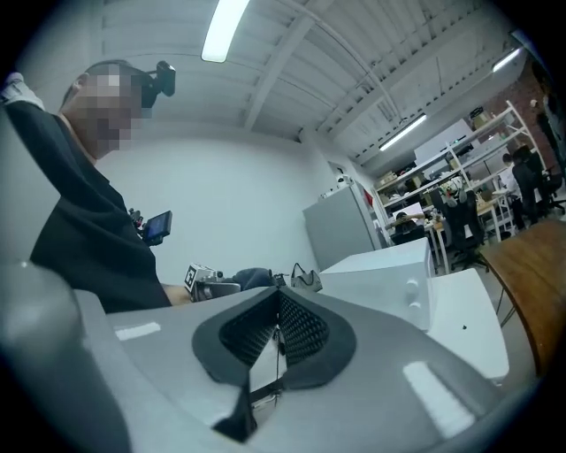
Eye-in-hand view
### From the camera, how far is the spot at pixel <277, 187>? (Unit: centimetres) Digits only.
138.0

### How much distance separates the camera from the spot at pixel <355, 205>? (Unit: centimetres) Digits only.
91.0

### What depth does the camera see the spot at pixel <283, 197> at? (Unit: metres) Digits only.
1.375

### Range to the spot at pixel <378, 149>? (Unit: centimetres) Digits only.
259.1

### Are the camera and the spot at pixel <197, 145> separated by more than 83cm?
Yes.

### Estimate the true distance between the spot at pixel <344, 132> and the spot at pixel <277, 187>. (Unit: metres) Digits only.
1.755

